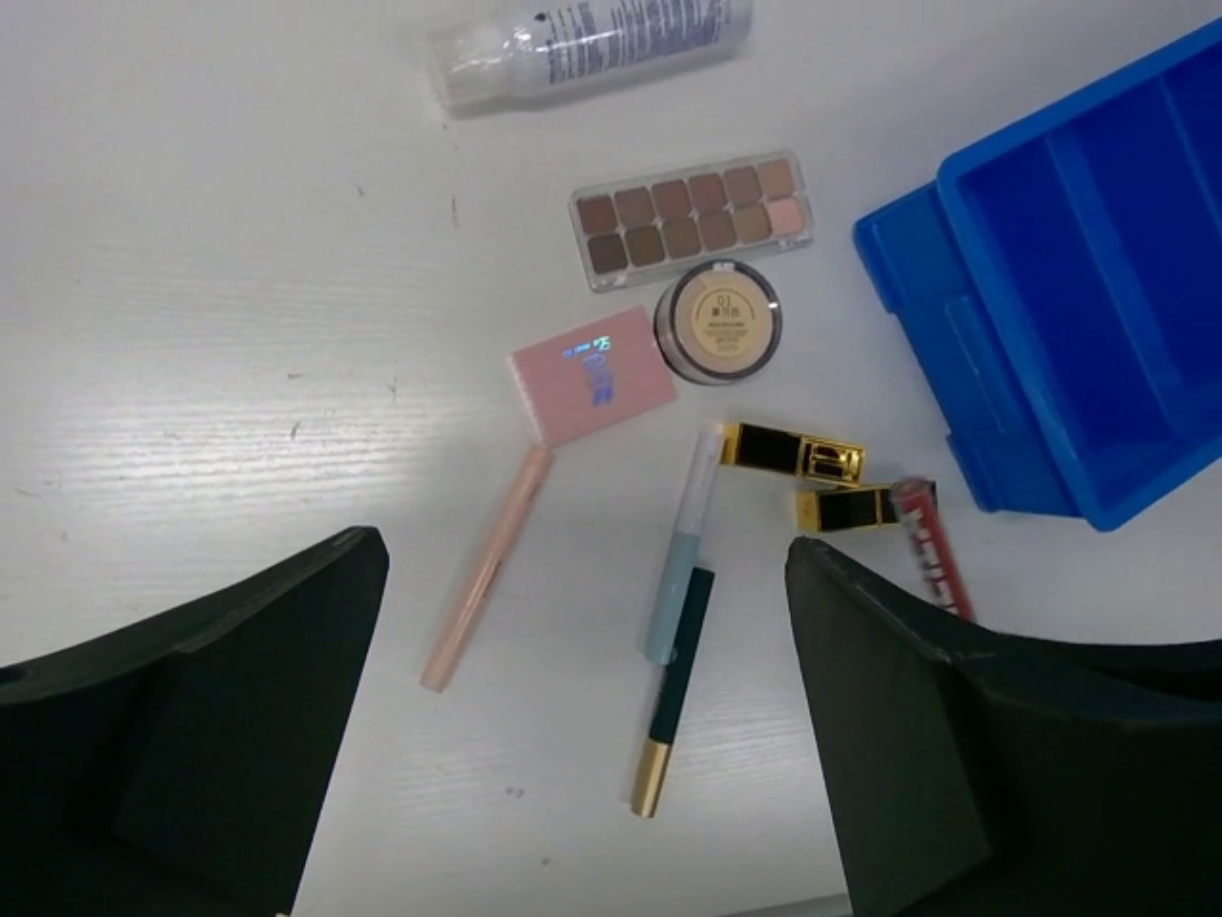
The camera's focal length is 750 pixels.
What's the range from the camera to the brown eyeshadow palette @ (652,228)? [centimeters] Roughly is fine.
Approx. 39 centimeters
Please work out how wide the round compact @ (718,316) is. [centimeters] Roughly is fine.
Approx. 7 centimeters
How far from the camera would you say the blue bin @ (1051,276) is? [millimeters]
Approx. 422 millimeters
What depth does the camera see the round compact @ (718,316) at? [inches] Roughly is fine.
Approx. 15 inches
